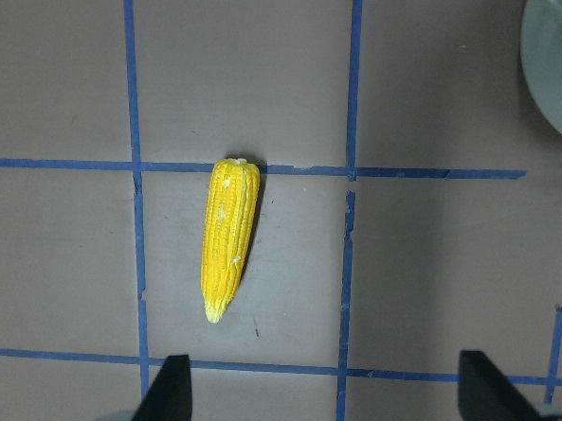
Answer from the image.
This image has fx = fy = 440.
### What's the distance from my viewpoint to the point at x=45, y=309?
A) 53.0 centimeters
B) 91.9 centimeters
A

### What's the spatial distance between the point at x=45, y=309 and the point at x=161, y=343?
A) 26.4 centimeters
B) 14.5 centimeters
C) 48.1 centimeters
B

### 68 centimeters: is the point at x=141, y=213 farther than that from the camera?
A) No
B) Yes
A

